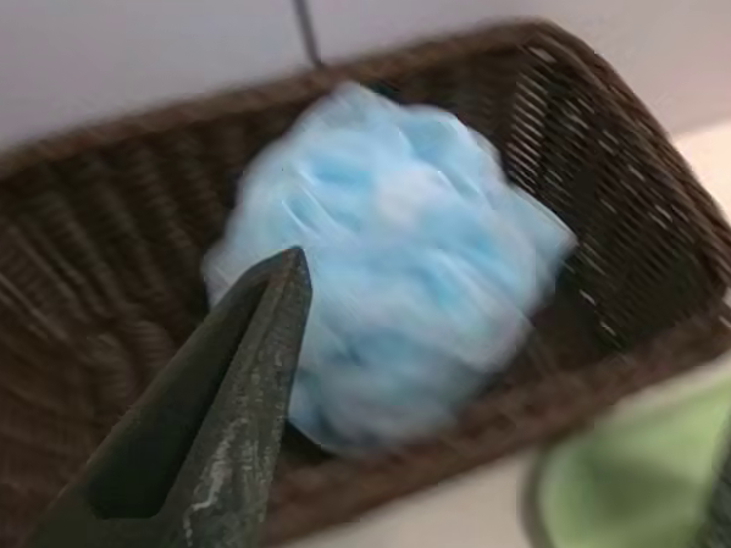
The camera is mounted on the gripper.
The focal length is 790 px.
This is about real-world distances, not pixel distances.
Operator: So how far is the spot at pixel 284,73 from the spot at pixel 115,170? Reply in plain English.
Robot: The Euclidean distance from the spot at pixel 284,73 to the spot at pixel 115,170 measures 8.3 cm.
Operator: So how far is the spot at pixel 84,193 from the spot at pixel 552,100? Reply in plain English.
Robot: The Euclidean distance from the spot at pixel 84,193 to the spot at pixel 552,100 measures 21.1 cm.
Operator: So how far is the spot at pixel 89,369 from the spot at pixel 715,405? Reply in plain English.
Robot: The Euclidean distance from the spot at pixel 89,369 to the spot at pixel 715,405 measures 28.9 cm.
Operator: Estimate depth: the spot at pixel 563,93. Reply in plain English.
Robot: Along the camera's viewing axis, the spot at pixel 563,93 is 35.9 cm out.
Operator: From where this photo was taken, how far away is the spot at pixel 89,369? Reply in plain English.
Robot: The depth of the spot at pixel 89,369 is 39.2 cm.
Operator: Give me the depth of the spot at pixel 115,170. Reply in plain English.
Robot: The scene depth at the spot at pixel 115,170 is 36.1 cm.
